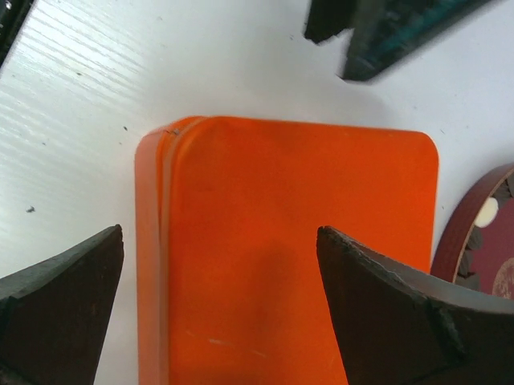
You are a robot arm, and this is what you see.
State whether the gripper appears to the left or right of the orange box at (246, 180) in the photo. Left
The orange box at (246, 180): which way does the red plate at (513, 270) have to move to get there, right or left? Left
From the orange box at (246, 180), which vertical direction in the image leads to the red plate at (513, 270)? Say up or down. Down
